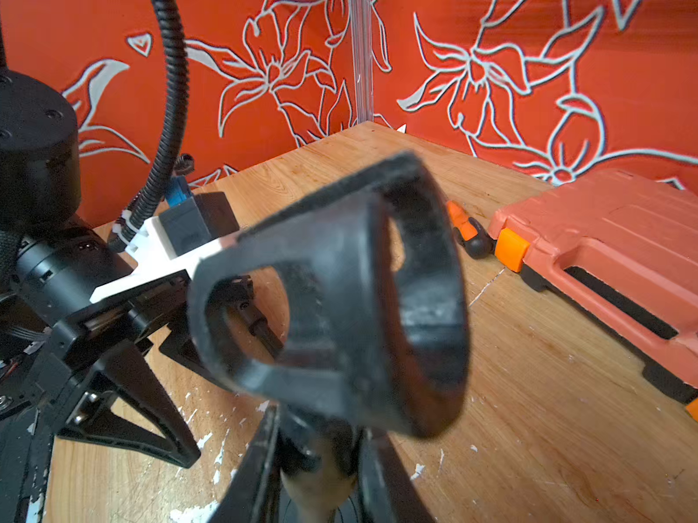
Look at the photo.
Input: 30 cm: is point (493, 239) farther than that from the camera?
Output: yes
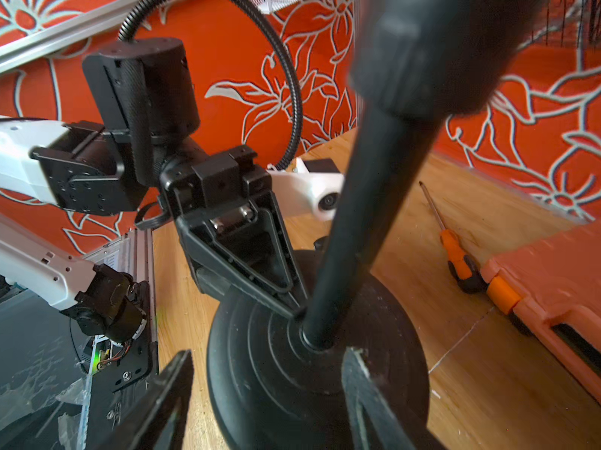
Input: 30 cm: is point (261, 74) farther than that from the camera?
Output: yes
